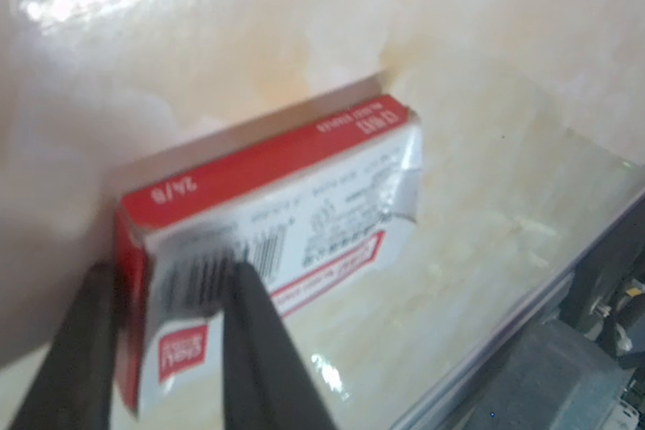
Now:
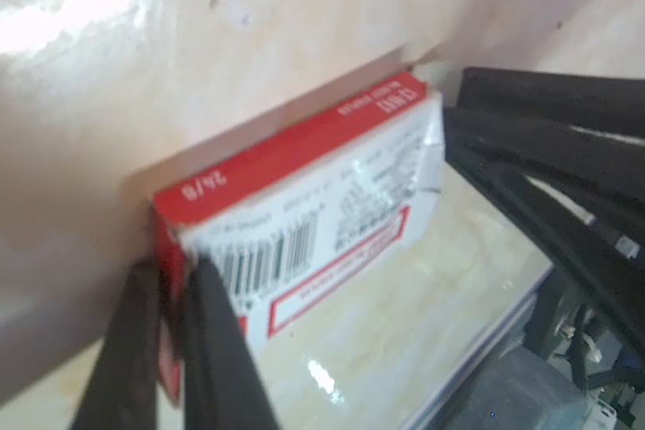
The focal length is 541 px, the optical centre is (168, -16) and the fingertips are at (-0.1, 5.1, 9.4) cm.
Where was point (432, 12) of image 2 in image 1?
out of view
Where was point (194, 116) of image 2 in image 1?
[320, 32]
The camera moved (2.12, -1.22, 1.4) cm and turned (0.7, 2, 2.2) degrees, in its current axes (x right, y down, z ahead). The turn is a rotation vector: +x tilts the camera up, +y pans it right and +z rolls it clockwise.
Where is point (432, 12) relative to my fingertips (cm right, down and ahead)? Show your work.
Match in image 1: out of view, so can't triangulate
Depth by eye: about 12.5 cm
Right of the camera = (x - centre x) * depth / focal length = (432 - 168) * 12.5 / 541 = 6.1 cm
Down from the camera = (y - centre y) * depth / focal length = (12 - (-16)) * 12.5 / 541 = 0.6 cm
From the fingertips = (right, down, depth) - fingertips = (6.1, 0.6, 12.5) - (-0.1, 5.1, 9.4) = (6.2, -4.5, 3.1) cm
Between the fingers? no
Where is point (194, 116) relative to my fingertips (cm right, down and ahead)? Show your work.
Match in image 1: (320, 32)
Lens distortion: small
Corrected for the turn = (320, 32) rotated by (-0.7, -2, -2.2) degrees = (302, 33)
Parallax in x = 302 - 194 = 108 px
Pixels from centre = 302 - 168 = 134 px
Depth = (focal length * move right - pixels from centre * move ahead) / parallax = (541 * 2.12 - 134 * 1.4) / 108 = (1146.92 - 187.6) / 108 = 959.32 / 108 = 8.9 cm
Right of the camera: about 0.4 cm
Down from the camera: about 2.0 cm
From the fingertips = (right, down, depth) - fingertips = (0.4, 2.0, 8.9) - (-0.1, 5.1, 9.4) = (0.5, -3.1, -0.5) cm
Between the fingers? no
